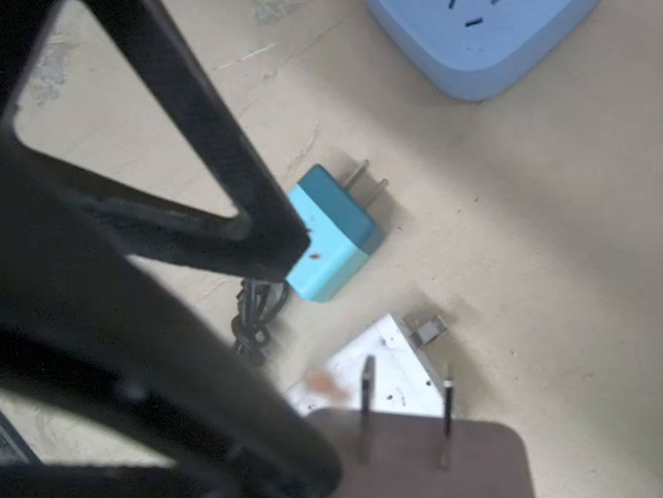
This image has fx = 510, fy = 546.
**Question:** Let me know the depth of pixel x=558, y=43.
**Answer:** 236 mm

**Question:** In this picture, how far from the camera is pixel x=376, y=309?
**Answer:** 239 mm

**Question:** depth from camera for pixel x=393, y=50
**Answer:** 261 mm

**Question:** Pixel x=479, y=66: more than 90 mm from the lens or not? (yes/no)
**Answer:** yes

